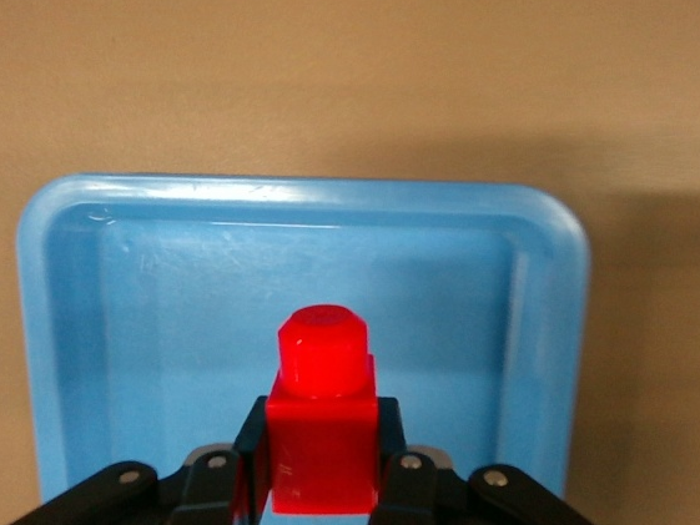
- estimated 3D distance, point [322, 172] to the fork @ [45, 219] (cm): not in the image
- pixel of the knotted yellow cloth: no knotted yellow cloth visible
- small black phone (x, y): small black phone not visible
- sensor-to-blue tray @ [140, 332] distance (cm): 26
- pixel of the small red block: [322, 369]
